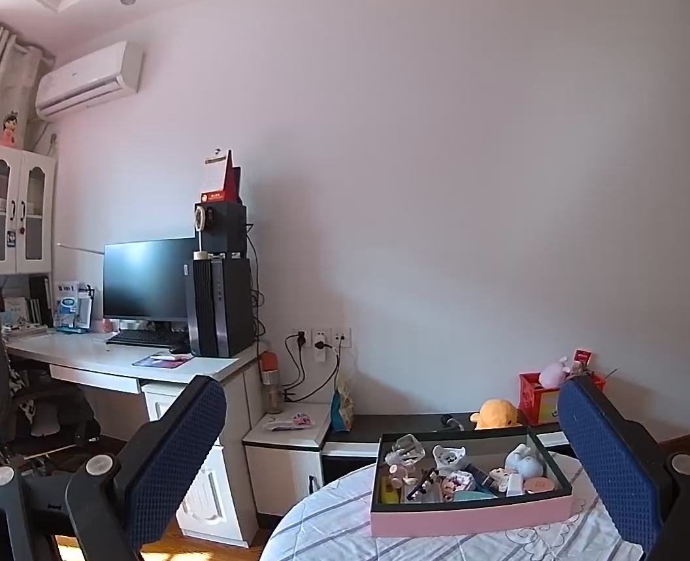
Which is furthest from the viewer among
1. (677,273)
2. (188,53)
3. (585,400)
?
(188,53)

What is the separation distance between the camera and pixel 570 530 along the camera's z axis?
39.8cm

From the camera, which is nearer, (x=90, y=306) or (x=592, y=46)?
(x=592, y=46)

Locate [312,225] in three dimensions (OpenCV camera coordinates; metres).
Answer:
(-0.139, -0.230, 1.694)

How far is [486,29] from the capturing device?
1.551 m

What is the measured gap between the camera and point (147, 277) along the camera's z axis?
1.656 m

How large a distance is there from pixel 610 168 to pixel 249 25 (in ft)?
6.268

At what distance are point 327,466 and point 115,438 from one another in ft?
4.759

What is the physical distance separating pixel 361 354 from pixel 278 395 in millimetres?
394

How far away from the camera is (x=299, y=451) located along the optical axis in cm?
133.5

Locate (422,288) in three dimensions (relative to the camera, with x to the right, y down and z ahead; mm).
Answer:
(317, 32, 1633)

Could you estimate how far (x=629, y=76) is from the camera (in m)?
1.443

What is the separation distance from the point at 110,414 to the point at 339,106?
2051 mm

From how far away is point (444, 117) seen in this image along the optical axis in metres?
1.601

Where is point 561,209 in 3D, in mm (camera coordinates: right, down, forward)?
(927, -302, 1535)

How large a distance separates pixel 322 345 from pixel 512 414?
2.649ft

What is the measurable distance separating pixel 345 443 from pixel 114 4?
254.7cm

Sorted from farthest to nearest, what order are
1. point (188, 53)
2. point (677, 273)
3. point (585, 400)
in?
1. point (188, 53)
2. point (677, 273)
3. point (585, 400)

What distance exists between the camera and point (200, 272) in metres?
1.405

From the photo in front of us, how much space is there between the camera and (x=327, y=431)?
150.1 centimetres

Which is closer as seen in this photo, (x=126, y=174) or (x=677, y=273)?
(x=677, y=273)

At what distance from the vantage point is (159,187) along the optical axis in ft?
5.954
